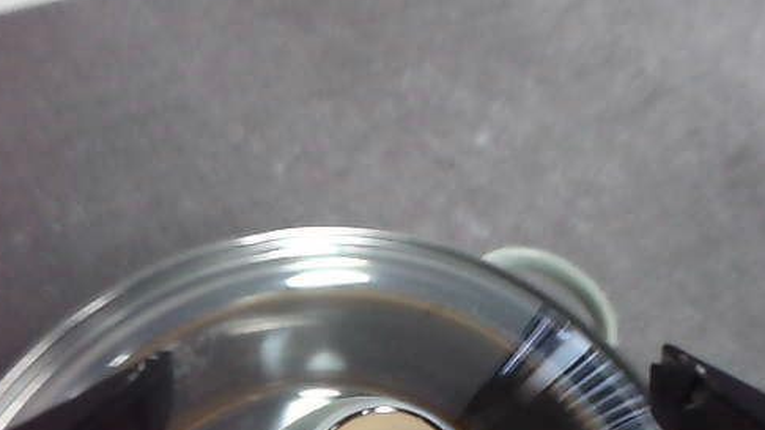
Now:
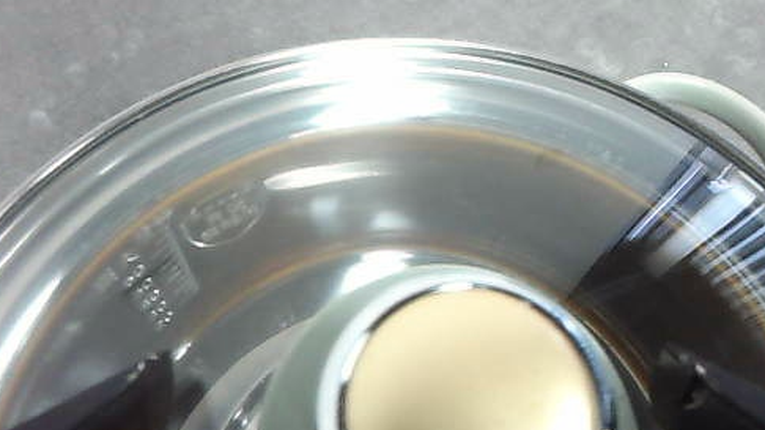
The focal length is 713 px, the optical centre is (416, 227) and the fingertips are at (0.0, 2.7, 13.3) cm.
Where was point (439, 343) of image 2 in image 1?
out of view
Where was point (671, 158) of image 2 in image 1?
[526, 314]
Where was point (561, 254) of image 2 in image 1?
[450, 387]
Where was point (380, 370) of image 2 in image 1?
out of view
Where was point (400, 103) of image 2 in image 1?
[327, 274]
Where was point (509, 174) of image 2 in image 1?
[407, 325]
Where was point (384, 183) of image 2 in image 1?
[315, 334]
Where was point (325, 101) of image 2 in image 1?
[271, 272]
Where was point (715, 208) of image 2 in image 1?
[561, 353]
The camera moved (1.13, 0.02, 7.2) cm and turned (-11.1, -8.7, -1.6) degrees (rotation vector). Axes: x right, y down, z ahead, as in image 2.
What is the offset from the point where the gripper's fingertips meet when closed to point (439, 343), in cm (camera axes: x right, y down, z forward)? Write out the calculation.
In image 1: out of view, so can't triangulate
Depth by eye ≈ 11.7 cm
Right of the camera = (x - centre x) * depth / focal length = (439 - 416) * 11.7 / 713 = 0.4 cm
Down from the camera = (y - centre y) * depth / focal length = (343 - 227) * 11.7 / 713 = 1.9 cm
Offset = (right, down, depth) - fingertips = (0.4, 1.9, 11.7) - (0.0, 2.7, 13.3) = (0.4, -0.8, -1.6) cm
Is that point where the fingertips would close? maybe
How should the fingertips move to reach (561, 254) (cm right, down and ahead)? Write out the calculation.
In image 1: (450, 387)
Lens distortion: small
With the camera's turn undone = (450, 387) rotated by (11.1, 8.7, 1.6) degrees = (556, 250)
Shift in x = 556 - 561 = -5 px, too small to triangulate
Depth by eye ≈ 22.9 cm
Right of the camera = (x - centre x) * depth / focal length = (561 - 416) * 22.9 / 713 = 4.7 cm
Down from the camera = (y - centre y) * depth / focal length = (254 - 227) * 22.9 / 713 = 0.9 cm
Offset = (right, down, depth) - fingertips = (4.7, 0.9, 22.9) - (0.0, 2.7, 13.3) = (4.7, -1.8, 9.6) cm
Is that point where the fingertips would close? no
